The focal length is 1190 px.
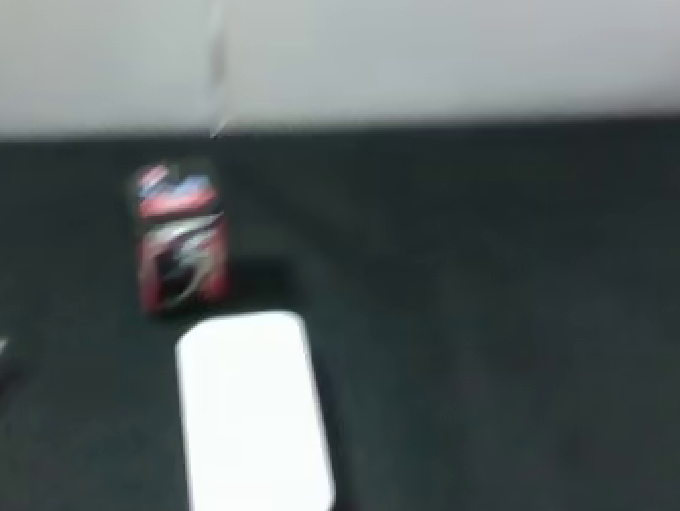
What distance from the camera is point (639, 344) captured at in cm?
67.3

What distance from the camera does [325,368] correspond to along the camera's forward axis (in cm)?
65.2

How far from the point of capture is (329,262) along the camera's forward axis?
2.318ft

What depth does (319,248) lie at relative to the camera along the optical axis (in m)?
0.715

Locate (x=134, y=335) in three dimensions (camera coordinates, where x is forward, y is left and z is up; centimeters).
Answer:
(66.3, 11.4, -4.4)

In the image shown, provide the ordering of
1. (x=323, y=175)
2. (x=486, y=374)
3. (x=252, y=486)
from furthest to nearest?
(x=323, y=175)
(x=486, y=374)
(x=252, y=486)

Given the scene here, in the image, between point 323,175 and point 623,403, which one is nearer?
point 623,403

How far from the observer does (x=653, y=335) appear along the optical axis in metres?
0.678

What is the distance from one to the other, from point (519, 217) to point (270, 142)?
169 mm

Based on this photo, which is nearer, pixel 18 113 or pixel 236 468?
pixel 236 468

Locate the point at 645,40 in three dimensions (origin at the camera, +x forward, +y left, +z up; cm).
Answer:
(78.0, -19.8, 14.0)

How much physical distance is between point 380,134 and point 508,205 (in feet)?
0.334

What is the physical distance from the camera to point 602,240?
728 mm

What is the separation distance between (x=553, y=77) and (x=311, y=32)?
167 mm

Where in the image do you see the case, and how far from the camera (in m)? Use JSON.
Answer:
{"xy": [250, 435], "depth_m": 0.594}

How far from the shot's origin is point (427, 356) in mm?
660

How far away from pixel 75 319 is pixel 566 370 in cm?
27.2

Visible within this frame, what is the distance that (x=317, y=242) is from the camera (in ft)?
2.355
